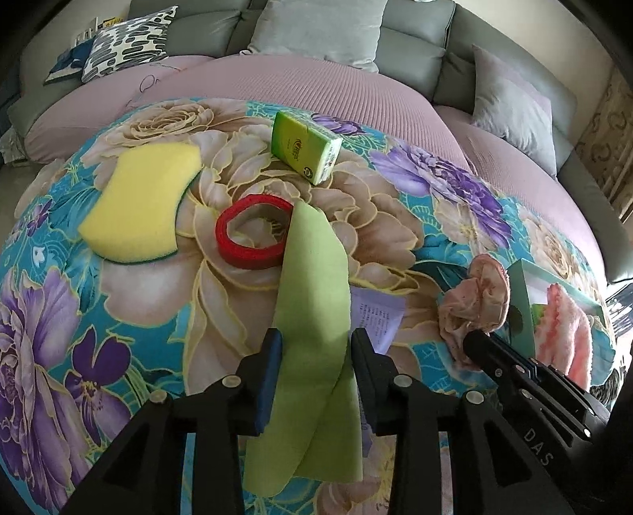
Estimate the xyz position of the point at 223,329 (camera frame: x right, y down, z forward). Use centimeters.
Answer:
(-5.4, 4.1, 13.0)

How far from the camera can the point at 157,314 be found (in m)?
0.12

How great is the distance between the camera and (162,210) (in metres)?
0.13

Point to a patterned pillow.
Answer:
(128,41)

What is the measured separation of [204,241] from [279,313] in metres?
0.08

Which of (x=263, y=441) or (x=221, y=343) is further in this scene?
(x=221, y=343)

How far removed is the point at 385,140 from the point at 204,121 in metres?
0.23

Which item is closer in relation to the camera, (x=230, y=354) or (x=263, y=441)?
(x=263, y=441)

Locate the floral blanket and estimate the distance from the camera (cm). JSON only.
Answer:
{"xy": [115, 317], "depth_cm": 11.3}

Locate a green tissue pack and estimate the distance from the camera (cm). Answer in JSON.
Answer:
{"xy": [305, 145], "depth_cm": 19.0}

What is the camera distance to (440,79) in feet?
2.08

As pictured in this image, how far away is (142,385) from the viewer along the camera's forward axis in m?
0.10

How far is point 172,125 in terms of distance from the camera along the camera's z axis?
228 millimetres

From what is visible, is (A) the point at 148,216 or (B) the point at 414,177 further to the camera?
(B) the point at 414,177

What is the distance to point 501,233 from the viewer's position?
9.23 inches

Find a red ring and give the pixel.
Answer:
[251, 232]

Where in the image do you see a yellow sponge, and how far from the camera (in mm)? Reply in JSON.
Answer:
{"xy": [140, 201], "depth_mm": 127}

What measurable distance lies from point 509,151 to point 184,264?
2.523ft

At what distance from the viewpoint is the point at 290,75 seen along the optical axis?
39.9cm

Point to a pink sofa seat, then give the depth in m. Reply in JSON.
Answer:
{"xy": [315, 81], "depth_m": 0.395}

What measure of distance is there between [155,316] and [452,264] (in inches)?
8.90

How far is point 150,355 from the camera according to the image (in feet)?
0.36

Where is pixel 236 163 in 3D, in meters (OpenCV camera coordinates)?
(-0.071, -0.085, 0.202)
